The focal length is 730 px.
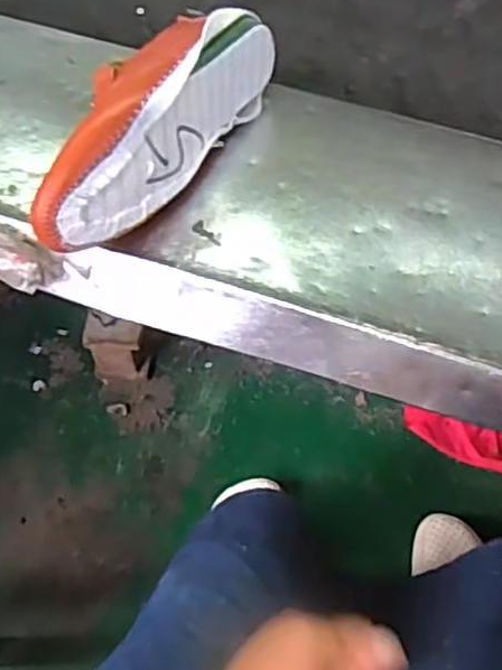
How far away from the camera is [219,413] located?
1.258 m

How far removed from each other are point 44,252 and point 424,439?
835mm

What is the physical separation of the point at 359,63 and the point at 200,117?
252 mm

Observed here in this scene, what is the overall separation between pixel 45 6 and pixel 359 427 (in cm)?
79.6

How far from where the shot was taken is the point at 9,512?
1.152m

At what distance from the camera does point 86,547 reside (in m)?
1.130

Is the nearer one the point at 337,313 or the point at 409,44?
the point at 337,313

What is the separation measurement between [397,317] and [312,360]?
0.067 metres

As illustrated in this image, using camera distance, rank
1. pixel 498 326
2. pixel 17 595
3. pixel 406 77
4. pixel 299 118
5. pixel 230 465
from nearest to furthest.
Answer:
pixel 498 326 < pixel 299 118 < pixel 406 77 < pixel 17 595 < pixel 230 465

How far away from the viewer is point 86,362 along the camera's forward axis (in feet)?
4.323

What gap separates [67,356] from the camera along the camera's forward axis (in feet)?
4.340

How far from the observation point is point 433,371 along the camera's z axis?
505 millimetres

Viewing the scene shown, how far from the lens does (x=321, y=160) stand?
0.599 meters

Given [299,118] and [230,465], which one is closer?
[299,118]

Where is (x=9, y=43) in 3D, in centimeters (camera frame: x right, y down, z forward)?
(-22.3, -26.9, 69.1)

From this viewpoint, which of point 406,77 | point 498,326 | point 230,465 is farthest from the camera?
point 230,465

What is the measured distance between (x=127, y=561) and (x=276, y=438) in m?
0.310

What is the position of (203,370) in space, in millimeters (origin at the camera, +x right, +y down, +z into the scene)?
(-85, 65, 1307)

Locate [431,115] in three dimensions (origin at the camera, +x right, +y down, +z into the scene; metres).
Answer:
(0.170, -0.205, 0.695)

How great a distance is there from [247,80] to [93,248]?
18.9 centimetres

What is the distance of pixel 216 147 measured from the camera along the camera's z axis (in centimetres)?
59.2

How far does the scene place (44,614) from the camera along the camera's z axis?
1075 millimetres
